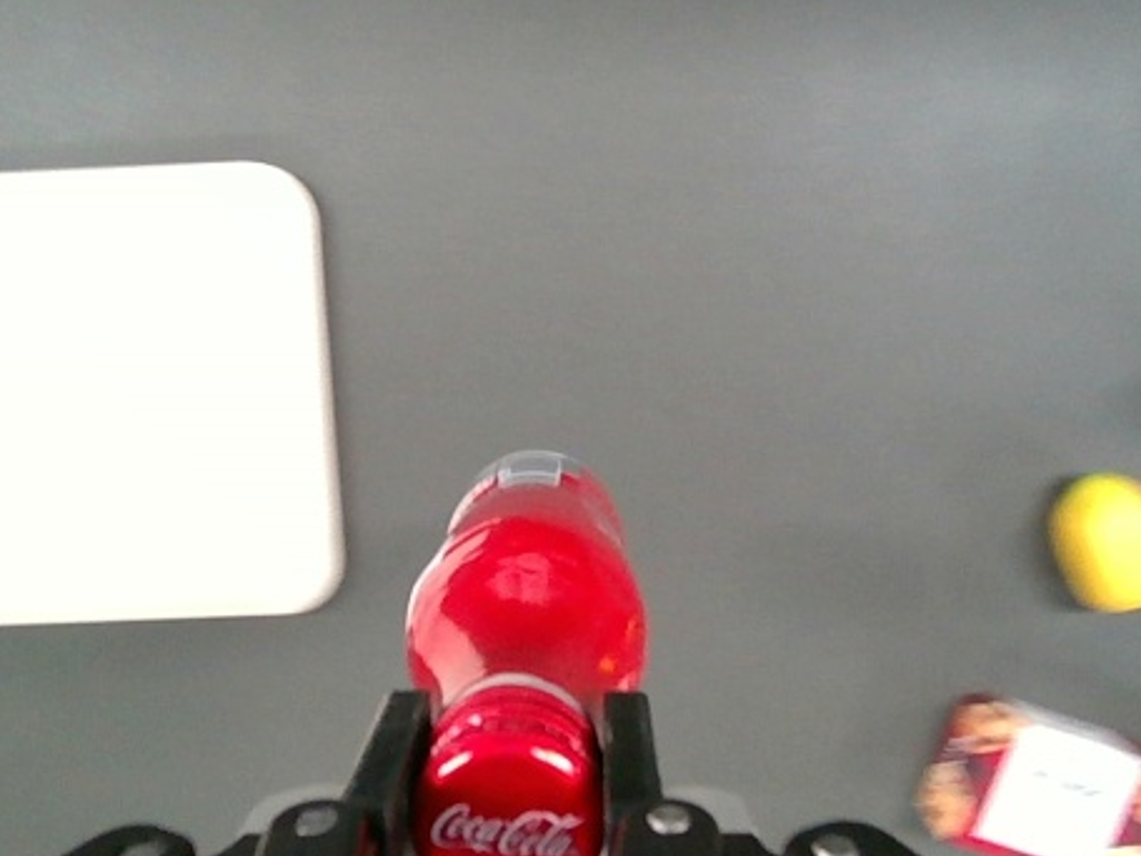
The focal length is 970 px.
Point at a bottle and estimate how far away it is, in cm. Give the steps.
Position in the image: (529, 619)
Edge pixels: (414, 682), (639, 682)
Apparent span = 639 - 414 = 225 px
True span ≈ 3.9 cm
Depth = focal length · true span / apparent span = 970 · 3.9 / 225 = 16.8 cm
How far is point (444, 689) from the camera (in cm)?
15.6
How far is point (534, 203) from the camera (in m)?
0.525
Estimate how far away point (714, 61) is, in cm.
51.9
